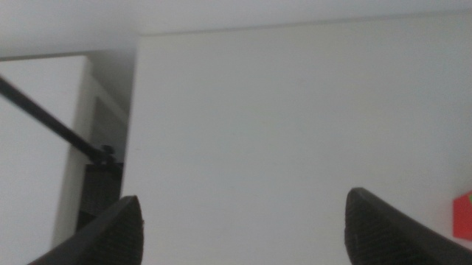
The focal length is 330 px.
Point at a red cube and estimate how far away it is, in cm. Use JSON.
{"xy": [462, 202], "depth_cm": 42.8}
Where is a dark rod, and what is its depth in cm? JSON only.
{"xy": [99, 157], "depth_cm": 60.2}
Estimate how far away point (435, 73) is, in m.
0.537
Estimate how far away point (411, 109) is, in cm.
51.6
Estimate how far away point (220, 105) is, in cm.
56.2
